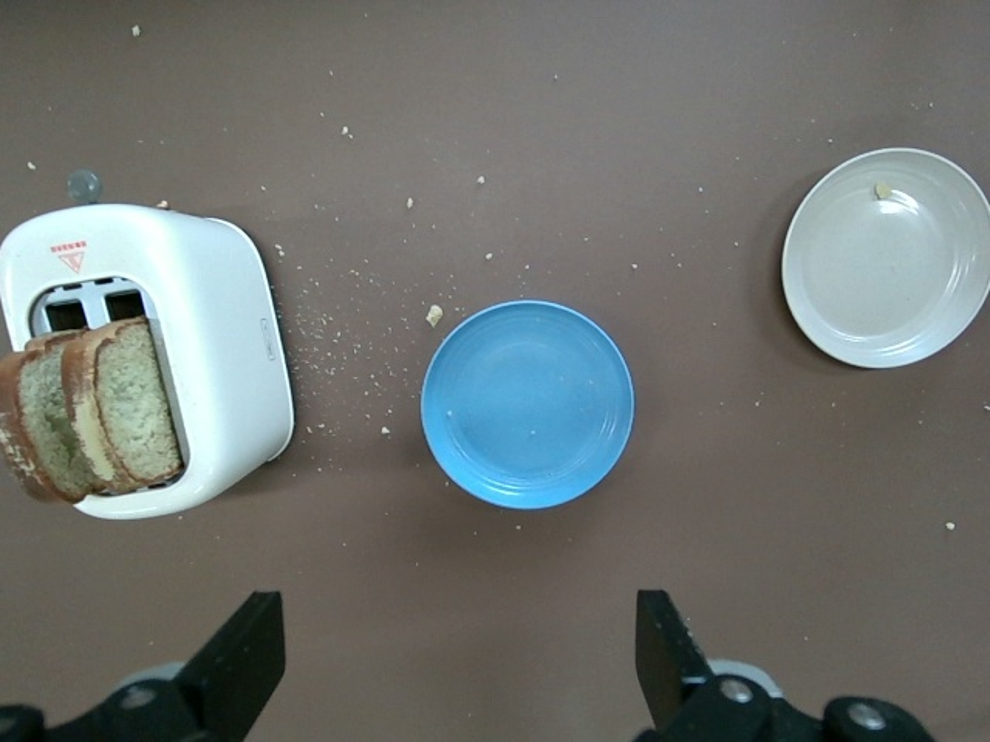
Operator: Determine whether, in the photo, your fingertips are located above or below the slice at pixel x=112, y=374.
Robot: below
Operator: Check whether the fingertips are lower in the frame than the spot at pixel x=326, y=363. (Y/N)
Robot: Y
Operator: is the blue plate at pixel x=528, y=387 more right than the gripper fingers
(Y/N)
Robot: Y
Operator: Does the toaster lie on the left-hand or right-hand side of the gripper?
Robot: left
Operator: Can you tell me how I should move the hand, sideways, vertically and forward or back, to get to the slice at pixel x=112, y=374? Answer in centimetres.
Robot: left 22.8; up 4.6; forward 20.4
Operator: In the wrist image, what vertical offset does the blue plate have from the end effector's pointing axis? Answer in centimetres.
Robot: up 1.7
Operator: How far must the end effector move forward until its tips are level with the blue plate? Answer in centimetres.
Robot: 41.4
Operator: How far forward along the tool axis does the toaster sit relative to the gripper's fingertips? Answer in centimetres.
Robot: 24.5
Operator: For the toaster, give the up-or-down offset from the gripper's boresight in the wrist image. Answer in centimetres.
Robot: up 11.6
